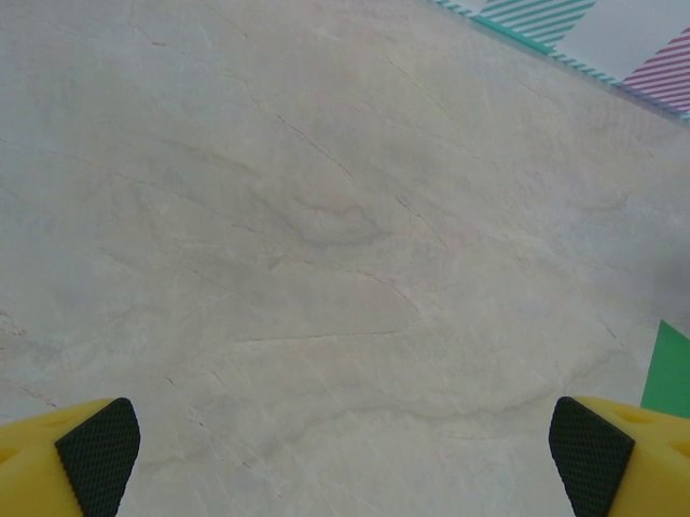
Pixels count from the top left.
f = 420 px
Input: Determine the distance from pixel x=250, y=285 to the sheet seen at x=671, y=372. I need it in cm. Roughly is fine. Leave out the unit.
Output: 33
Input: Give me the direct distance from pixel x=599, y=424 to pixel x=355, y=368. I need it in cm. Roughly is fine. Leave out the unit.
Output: 19
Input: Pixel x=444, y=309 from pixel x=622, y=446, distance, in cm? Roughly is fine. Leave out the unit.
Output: 22
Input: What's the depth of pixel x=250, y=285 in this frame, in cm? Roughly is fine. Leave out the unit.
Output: 25
